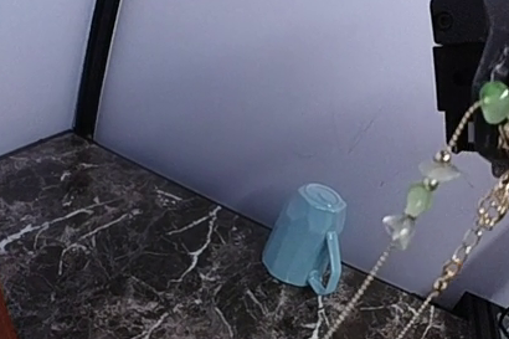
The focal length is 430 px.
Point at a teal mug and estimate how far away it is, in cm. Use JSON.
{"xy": [304, 237], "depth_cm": 48.8}
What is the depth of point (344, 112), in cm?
58.6
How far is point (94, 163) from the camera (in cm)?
62.1
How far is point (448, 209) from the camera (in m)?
0.579
